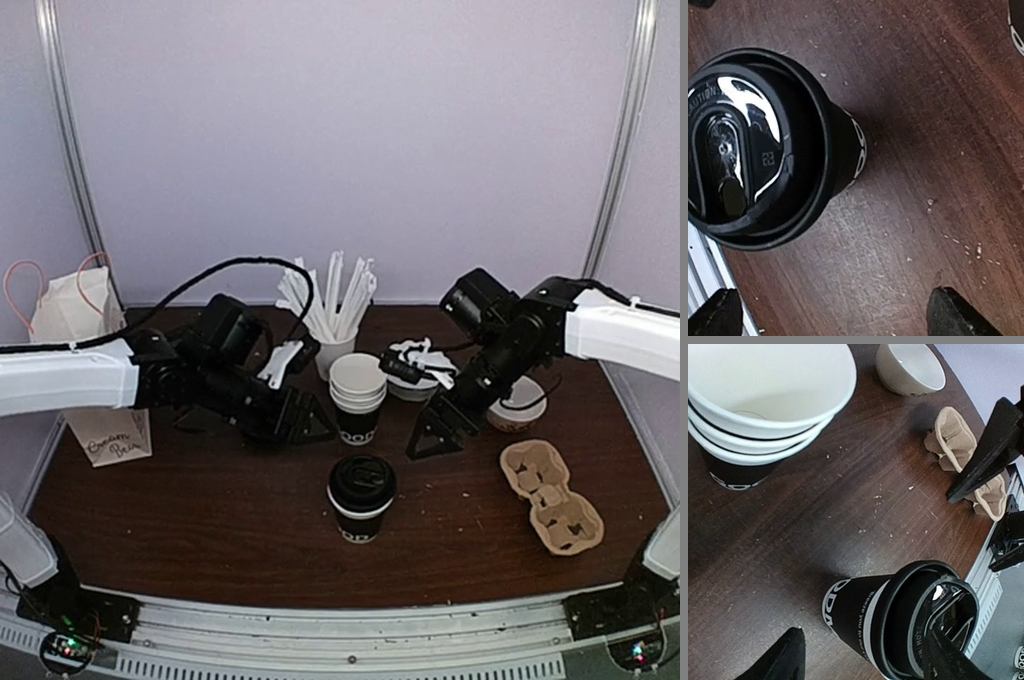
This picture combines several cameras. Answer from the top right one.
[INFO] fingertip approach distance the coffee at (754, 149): 2.0 in
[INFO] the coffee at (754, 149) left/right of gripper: Left
